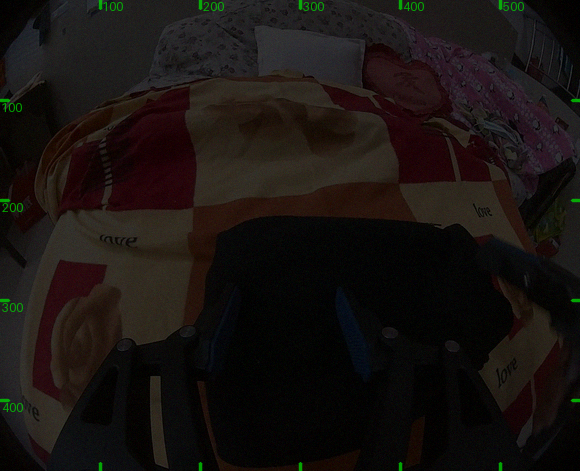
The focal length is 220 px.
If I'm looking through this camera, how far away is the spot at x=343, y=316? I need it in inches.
4.0 in
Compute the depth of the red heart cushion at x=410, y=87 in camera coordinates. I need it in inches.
23.7 in
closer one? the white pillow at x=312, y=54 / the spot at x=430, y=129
the spot at x=430, y=129
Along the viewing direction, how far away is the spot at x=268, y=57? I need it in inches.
21.4 in
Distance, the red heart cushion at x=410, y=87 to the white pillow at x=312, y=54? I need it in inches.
15.2 in
